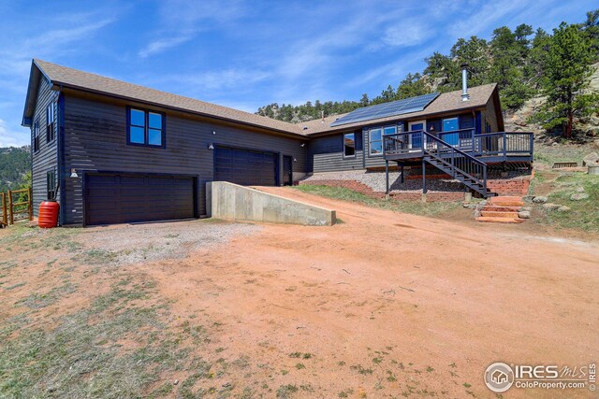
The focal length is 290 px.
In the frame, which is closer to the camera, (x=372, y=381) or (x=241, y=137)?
(x=372, y=381)

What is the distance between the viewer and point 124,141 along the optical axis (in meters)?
12.6

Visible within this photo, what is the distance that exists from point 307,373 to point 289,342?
0.52 meters

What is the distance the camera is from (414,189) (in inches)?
628

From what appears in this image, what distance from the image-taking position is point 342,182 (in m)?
19.2

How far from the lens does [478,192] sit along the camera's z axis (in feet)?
44.6

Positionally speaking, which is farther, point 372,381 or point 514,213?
point 514,213

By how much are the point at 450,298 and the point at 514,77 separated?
4754 cm

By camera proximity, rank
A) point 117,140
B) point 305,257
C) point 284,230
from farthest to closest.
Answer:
point 117,140 > point 284,230 > point 305,257

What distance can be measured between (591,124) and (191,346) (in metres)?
38.7

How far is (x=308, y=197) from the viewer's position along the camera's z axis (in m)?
15.1

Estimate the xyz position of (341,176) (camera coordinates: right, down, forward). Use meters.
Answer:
(2.86, -1.61, 20.06)

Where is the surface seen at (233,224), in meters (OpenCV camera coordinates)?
(-2.59, 0.99, 11.47)

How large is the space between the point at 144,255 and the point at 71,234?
4.98m

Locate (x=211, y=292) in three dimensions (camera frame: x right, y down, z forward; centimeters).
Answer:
(-134, 141, 441)

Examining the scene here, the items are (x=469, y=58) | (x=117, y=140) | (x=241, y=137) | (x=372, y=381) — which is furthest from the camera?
(x=469, y=58)

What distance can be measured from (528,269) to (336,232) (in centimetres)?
461

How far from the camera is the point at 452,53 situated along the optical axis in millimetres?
62938

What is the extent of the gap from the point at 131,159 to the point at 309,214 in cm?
843

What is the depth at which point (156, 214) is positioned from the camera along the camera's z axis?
13641mm

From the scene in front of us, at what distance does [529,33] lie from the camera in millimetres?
59812

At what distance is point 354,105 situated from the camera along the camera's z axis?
194ft

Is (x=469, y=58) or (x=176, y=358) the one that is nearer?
(x=176, y=358)
